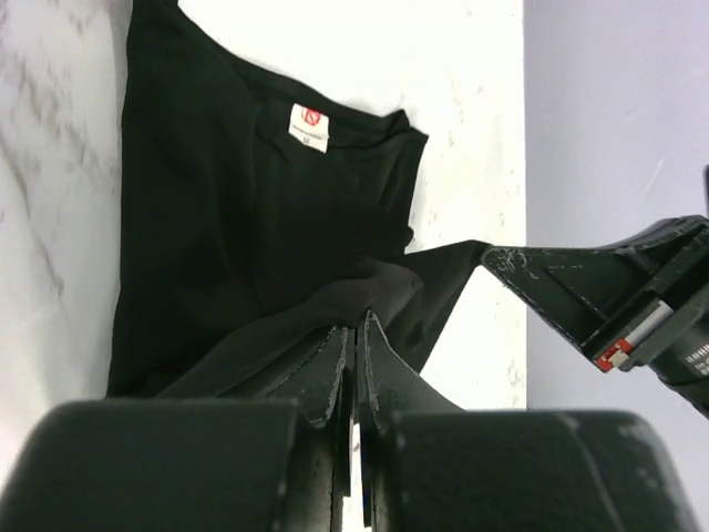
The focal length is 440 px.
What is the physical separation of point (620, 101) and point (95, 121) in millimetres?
548

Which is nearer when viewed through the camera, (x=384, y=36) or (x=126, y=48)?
(x=126, y=48)

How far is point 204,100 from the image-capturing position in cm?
22.4

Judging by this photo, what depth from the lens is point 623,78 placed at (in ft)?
1.65

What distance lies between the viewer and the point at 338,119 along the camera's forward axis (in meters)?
0.30

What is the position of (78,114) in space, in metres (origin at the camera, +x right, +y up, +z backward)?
(-0.125, 0.067, -0.189)

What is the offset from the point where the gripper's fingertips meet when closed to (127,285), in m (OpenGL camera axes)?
(-0.112, 0.010, -0.062)

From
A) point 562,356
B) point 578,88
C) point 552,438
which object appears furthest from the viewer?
point 562,356

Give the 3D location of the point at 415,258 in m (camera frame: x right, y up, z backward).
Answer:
(0.034, 0.006, -0.272)

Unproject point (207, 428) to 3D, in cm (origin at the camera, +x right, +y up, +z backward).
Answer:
(-1.2, -1.2, -3.3)

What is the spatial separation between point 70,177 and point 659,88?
572 millimetres

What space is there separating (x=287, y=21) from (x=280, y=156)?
0.08 metres

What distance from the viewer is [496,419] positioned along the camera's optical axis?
0.108 feet

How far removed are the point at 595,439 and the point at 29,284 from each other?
220mm

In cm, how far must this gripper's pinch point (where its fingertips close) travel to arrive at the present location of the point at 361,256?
16.5

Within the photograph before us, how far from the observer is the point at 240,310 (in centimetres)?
25.1

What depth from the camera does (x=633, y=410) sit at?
62.1 centimetres

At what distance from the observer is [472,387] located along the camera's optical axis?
51.4 centimetres

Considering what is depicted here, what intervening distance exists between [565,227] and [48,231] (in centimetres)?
58.8

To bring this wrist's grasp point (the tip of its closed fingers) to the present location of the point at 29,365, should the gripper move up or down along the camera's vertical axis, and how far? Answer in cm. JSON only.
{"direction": "down", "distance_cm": 2.4}

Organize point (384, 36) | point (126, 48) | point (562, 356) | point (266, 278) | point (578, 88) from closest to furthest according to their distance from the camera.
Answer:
1. point (126, 48)
2. point (266, 278)
3. point (384, 36)
4. point (578, 88)
5. point (562, 356)

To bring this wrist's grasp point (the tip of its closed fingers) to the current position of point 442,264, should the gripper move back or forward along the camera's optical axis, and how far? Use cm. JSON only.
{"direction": "forward", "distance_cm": 12.0}

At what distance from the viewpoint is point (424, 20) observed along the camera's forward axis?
361 millimetres

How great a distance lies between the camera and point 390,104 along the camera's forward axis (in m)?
0.34

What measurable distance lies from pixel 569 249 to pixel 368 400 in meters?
0.23

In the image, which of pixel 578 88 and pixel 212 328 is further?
pixel 578 88

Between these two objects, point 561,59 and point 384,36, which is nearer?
point 384,36
